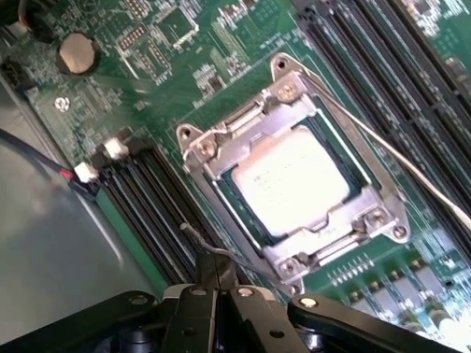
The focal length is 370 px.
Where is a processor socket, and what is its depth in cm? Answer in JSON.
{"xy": [286, 172], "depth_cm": 16.7}
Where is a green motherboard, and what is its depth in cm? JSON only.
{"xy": [187, 44], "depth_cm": 17.9}
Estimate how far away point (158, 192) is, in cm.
18.6
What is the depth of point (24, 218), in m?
0.155
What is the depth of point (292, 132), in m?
0.164
